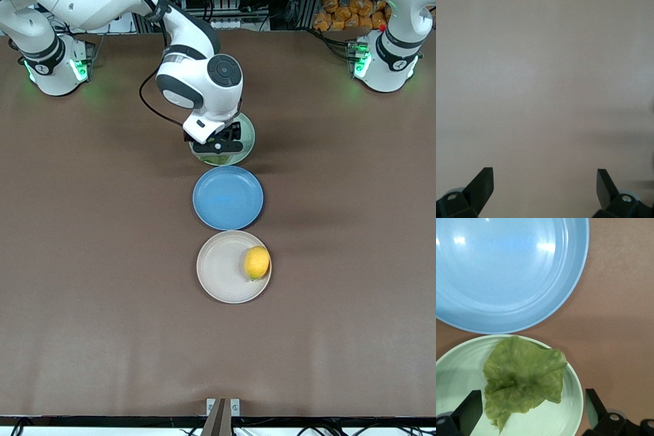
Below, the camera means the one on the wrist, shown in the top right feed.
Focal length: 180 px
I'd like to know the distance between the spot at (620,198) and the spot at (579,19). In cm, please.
56.3cm
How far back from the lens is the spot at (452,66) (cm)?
It's roughly 60.9cm from the lens.
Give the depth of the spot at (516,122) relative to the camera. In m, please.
The camera is 0.605m from the spot at (516,122).
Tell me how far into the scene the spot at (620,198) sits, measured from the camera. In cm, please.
It's roughly 10.4cm from the lens.
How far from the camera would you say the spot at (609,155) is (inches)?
22.9in, roughly.
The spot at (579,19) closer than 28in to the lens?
yes
